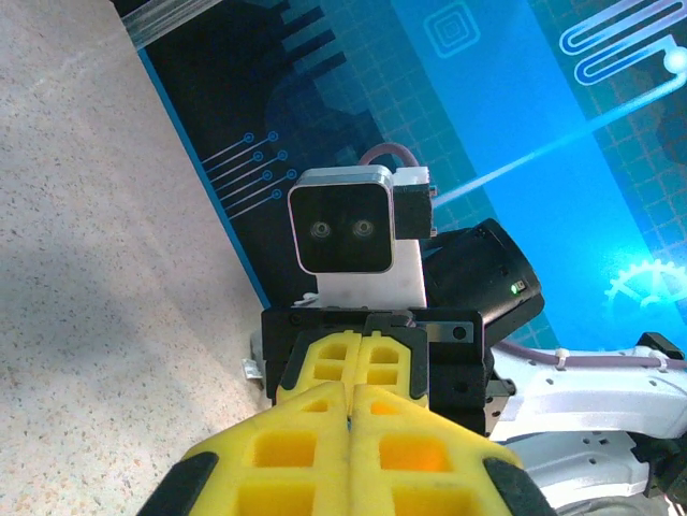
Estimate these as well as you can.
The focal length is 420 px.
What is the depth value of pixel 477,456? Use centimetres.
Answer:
6.4 centimetres
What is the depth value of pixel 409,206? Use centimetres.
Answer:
17.3 centimetres
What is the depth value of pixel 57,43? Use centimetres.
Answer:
45.1 centimetres
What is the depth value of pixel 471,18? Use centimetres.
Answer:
67.7 centimetres
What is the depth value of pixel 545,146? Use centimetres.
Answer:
67.6 centimetres
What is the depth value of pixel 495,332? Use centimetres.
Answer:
27.0 centimetres
